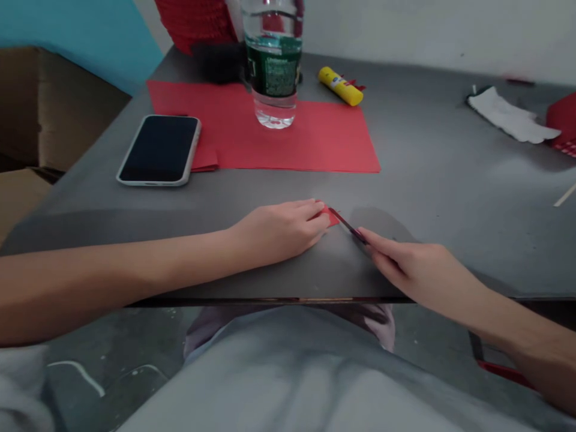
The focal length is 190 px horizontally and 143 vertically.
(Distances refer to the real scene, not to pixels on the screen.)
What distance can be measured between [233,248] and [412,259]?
0.156m

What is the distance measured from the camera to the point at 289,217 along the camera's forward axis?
0.581ft

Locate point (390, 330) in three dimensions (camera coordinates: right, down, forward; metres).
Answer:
(0.233, 0.345, 0.402)

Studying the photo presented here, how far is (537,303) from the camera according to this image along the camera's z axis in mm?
208

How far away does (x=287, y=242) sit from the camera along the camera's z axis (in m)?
0.174

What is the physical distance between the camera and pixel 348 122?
13.11 inches

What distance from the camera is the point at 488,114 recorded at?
368 millimetres

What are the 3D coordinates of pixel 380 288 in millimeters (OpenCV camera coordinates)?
(108, 112, 207)

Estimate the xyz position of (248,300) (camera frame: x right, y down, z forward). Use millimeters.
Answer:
(-42, 122, 208)

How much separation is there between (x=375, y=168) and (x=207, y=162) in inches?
9.78

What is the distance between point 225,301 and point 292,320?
6.68 inches

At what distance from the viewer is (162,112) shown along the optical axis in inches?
12.09

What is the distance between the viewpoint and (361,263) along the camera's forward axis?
0.220 metres

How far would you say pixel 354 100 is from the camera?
0.348m

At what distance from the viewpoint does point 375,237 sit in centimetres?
19.4
